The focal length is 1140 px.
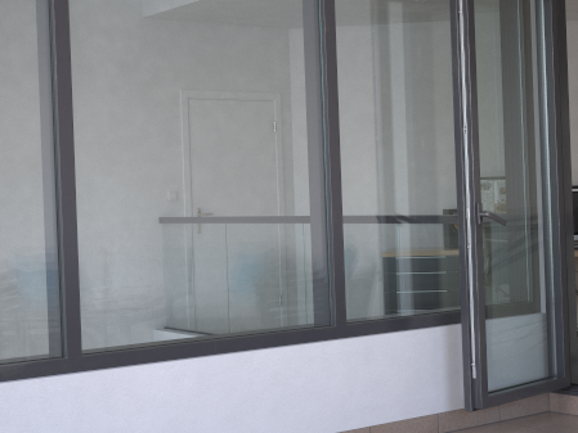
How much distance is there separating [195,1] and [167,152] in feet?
2.06

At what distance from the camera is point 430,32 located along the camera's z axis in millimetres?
5388

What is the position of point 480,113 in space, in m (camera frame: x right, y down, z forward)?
(0.88, -0.47, 5.19)

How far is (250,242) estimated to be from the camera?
15.8 ft

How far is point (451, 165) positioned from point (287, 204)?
966mm

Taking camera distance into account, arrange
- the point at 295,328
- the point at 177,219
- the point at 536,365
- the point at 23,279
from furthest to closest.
1. the point at 536,365
2. the point at 295,328
3. the point at 177,219
4. the point at 23,279

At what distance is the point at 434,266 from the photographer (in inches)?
212

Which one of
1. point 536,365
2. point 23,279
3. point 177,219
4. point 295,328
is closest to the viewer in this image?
point 23,279

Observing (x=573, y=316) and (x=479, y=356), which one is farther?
(x=573, y=316)

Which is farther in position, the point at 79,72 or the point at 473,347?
the point at 473,347

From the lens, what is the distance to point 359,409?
5.04 m

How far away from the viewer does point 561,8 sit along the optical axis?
5726 millimetres

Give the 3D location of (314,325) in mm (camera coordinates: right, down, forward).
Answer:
(114, 477, 4992)

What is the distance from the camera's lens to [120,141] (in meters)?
4.50

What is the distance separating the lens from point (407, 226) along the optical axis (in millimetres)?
5291

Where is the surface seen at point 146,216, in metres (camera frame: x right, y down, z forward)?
(-0.56, 0.00, 4.55)

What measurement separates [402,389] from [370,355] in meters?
0.25

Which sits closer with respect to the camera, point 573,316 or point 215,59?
point 215,59

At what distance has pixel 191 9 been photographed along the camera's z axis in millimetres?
4675

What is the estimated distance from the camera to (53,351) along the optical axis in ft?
14.2

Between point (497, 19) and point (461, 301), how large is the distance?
4.39ft

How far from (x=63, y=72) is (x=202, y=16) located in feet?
2.19

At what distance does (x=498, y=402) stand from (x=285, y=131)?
158cm
